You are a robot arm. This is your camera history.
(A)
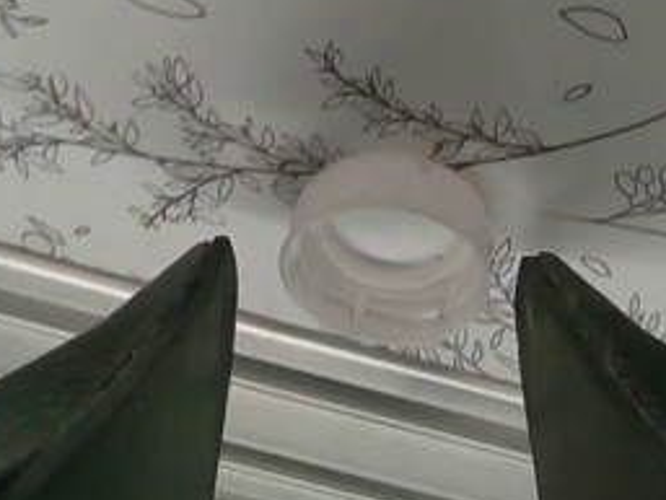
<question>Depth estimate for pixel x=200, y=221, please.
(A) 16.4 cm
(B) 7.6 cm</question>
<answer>A</answer>
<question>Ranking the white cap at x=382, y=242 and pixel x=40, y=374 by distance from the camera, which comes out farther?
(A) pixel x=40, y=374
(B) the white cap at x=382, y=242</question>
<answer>B</answer>
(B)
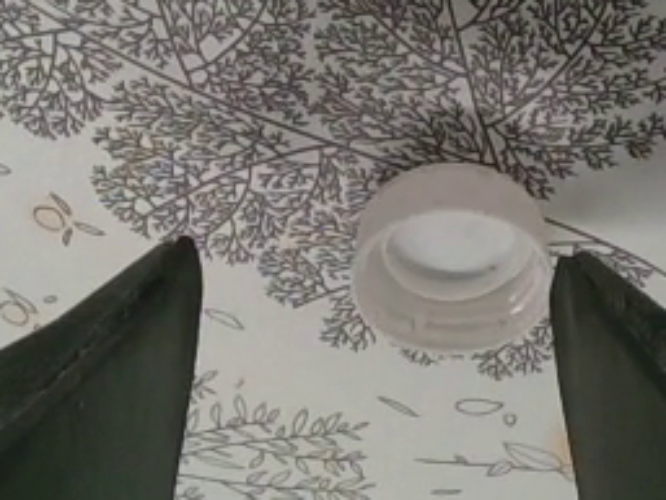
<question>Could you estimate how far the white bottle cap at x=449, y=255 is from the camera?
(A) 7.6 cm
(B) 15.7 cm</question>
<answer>B</answer>
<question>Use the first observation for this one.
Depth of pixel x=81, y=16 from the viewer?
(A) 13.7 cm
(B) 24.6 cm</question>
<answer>A</answer>
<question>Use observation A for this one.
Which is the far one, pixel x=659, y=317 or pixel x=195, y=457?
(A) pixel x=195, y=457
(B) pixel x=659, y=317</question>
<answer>B</answer>
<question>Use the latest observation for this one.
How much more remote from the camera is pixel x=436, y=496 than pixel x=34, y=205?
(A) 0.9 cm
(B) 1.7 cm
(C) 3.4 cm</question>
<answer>C</answer>
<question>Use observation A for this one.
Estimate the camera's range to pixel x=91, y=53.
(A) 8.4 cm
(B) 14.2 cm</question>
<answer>B</answer>
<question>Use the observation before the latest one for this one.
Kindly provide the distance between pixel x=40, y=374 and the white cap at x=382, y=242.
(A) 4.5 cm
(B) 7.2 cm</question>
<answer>B</answer>
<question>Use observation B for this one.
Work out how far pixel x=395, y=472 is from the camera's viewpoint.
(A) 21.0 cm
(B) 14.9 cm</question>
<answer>A</answer>
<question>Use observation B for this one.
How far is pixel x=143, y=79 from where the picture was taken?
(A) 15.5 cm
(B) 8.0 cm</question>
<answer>A</answer>
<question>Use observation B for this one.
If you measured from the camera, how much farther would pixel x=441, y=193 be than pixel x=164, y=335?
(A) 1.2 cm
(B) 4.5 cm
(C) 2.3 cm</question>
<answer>C</answer>
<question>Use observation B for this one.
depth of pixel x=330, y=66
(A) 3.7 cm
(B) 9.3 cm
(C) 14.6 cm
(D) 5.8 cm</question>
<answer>C</answer>
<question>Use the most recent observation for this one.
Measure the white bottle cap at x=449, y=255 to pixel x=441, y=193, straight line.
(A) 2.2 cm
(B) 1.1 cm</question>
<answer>B</answer>
